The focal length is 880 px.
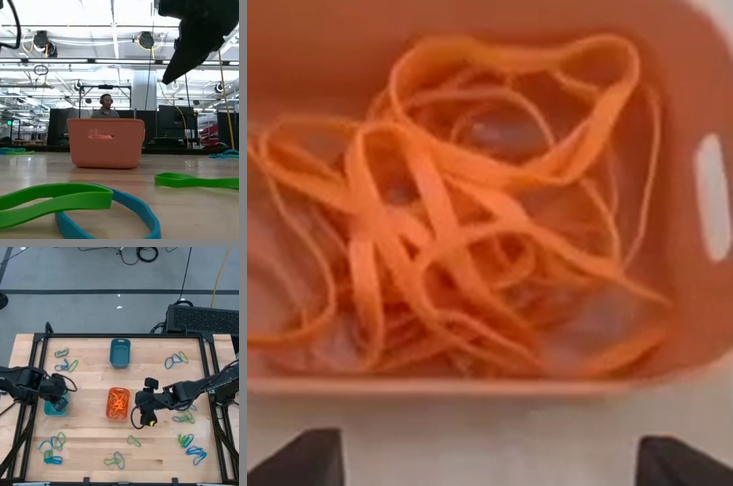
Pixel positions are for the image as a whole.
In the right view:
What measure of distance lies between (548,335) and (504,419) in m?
0.026

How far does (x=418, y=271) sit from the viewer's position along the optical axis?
0.690 ft

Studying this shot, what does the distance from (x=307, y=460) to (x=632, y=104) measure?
18.3 cm

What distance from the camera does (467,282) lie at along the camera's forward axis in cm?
21.8

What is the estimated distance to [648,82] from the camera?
0.814ft

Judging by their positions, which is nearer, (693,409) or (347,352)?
(347,352)

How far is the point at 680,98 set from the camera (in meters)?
0.243

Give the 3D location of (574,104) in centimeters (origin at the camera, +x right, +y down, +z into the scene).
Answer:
(2.3, -3.8, 24.8)

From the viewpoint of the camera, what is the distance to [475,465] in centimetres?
23.4

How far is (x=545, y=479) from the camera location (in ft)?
0.776

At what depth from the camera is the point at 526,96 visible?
0.246m

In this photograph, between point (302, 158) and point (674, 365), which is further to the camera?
point (302, 158)

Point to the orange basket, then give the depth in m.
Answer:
(423, 163), 0.222 m

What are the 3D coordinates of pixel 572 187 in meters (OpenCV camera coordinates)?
(0.021, -0.014, 0.238)

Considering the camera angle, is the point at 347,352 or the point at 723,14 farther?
the point at 723,14

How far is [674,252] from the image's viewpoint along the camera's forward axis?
0.802 ft

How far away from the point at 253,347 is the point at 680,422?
0.121 m
